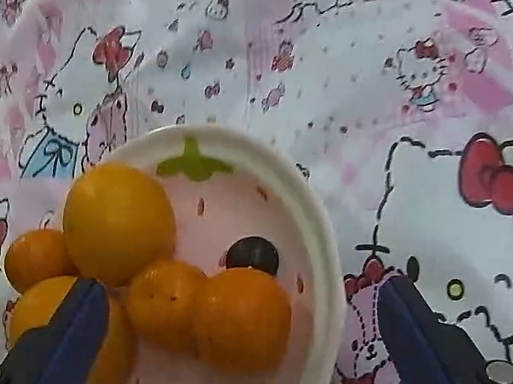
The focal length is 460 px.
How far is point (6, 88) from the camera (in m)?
0.36
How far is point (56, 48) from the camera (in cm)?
35.8
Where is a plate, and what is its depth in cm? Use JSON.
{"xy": [320, 222], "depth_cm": 17.9}
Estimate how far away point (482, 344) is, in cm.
13.7
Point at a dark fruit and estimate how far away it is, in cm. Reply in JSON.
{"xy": [253, 254], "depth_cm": 20.0}
